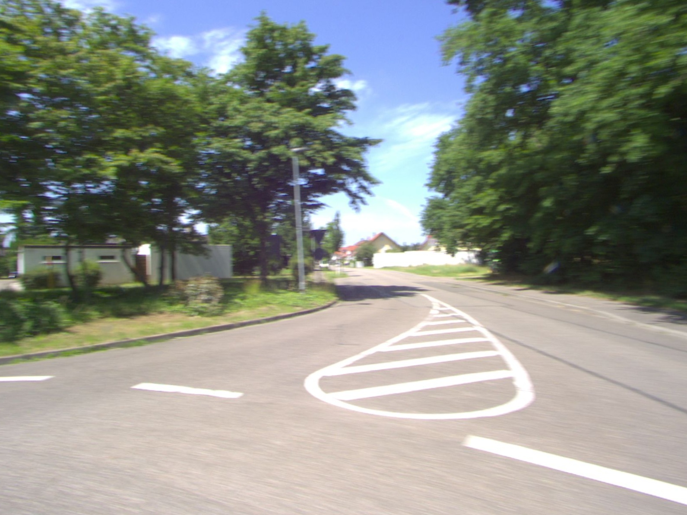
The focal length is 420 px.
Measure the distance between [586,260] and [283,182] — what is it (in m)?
14.0

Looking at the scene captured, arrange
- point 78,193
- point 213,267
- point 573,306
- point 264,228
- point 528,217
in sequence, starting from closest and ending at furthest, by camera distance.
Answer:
point 78,193, point 573,306, point 264,228, point 528,217, point 213,267

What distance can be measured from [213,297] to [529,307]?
9.70m

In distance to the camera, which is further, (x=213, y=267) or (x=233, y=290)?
(x=213, y=267)

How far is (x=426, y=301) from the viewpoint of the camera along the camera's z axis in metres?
15.5

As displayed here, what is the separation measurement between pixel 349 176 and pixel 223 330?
9766 millimetres

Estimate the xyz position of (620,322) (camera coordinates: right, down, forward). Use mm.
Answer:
(6760, 1533, 10763)

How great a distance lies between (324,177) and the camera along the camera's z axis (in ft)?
63.0

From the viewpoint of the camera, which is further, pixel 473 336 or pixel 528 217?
pixel 528 217

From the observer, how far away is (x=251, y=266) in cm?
3644

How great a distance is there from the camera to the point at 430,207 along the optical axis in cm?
5203

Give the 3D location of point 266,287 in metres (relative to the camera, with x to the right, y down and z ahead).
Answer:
(-2.95, 1.09, 16.00)

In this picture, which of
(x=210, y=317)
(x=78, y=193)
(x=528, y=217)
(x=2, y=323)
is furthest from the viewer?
(x=528, y=217)

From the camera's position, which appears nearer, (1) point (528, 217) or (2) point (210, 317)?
(2) point (210, 317)

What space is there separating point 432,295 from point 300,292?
18.6 ft

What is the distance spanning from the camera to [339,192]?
19.2 m

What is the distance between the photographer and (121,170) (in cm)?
1262

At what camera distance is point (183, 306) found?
11.1 meters

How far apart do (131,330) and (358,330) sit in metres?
4.86

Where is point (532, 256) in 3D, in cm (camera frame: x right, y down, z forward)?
(1029, -5, 2388)

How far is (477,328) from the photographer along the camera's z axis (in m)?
9.48

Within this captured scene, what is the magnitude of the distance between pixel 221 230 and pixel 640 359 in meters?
33.9

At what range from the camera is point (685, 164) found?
12.1 metres
